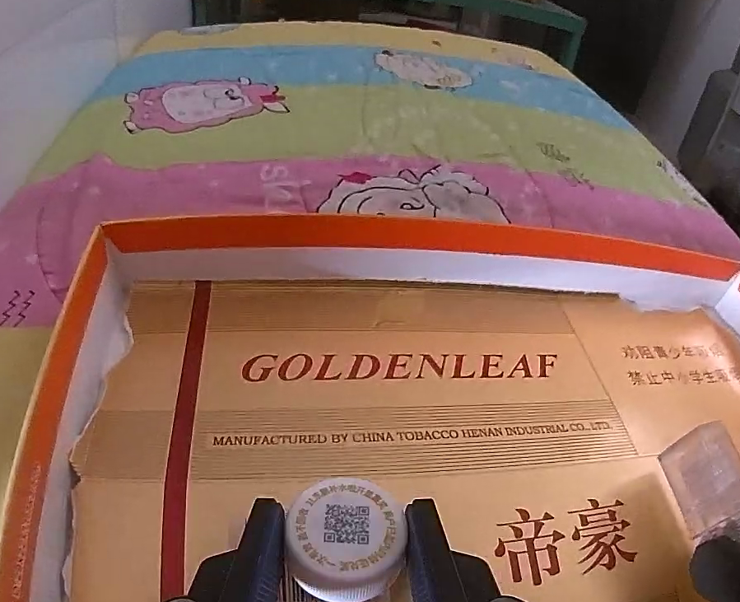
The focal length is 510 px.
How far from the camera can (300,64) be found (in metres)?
0.409

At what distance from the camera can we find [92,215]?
0.222 metres

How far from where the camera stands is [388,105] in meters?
0.351

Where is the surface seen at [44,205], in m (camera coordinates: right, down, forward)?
(-0.171, -0.058, 0.228)

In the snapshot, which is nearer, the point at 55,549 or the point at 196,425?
the point at 55,549

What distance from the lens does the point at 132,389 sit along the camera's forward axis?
0.500 ft

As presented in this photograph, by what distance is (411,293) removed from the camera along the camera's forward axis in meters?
0.199

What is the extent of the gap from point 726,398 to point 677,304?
0.056m

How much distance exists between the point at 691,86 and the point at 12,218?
240.3 cm

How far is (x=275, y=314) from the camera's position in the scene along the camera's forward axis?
0.183m

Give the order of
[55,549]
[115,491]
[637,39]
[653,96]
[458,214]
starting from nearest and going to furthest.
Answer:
[55,549] → [115,491] → [458,214] → [637,39] → [653,96]

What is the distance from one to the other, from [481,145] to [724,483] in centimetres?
25.7

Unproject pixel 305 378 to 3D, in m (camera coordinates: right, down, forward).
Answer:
(-0.021, 0.025, 0.164)

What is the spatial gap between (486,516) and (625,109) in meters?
2.434

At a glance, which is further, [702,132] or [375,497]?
[702,132]

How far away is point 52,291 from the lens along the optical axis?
18.2 cm

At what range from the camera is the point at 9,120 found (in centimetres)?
24.1
